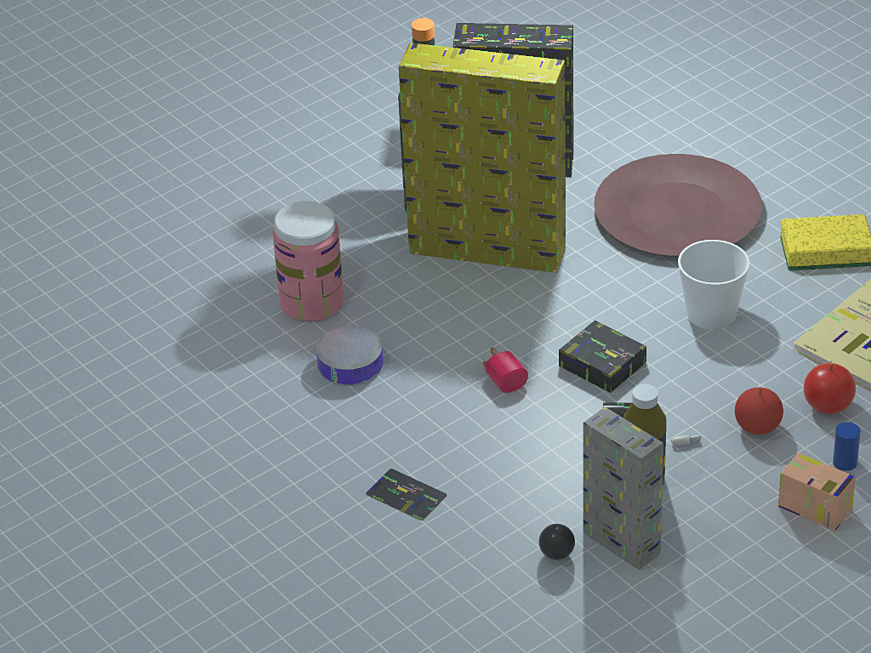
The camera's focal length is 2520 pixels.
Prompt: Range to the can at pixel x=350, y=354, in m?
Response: 3.22 m.

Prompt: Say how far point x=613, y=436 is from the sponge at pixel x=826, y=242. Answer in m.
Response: 0.63 m.

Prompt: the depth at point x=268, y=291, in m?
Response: 3.38 m.

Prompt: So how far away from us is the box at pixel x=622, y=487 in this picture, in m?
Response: 2.90 m.

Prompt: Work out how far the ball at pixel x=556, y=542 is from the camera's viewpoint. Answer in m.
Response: 2.95 m.

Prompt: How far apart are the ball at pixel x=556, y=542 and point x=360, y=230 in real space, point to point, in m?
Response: 0.69 m.

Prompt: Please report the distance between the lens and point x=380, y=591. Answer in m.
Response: 2.95 m.

